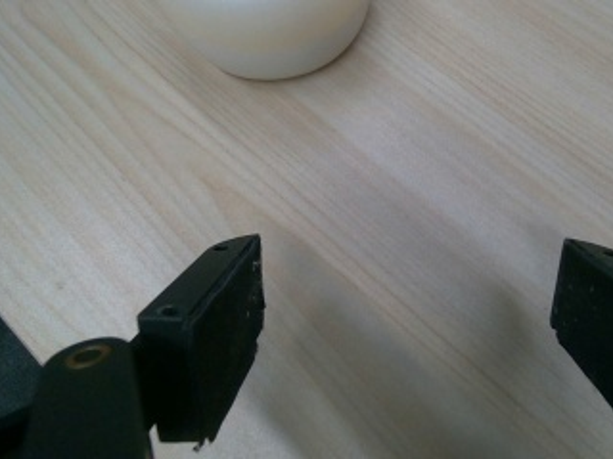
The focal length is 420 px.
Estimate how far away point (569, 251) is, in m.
0.085
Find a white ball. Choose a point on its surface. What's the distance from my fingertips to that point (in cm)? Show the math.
Where the fingertips would meet: pixel (400, 253), depth ≈ 11.2 cm
White ball: pixel (267, 39), depth ≈ 11.3 cm
Ahead = object depth − fingertip depth = 11.3 − 11.2 = 0.1 cm
Right of the fingertips ≈ -3.6 cm
Down from the fingertips ≈ -5.8 cm
Distance = √(ahead² + right² + down²) = √(0.1² + (-3.6)² + (-5.8)²) = 6.8 cm
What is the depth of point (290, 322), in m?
0.116
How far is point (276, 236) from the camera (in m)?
0.123
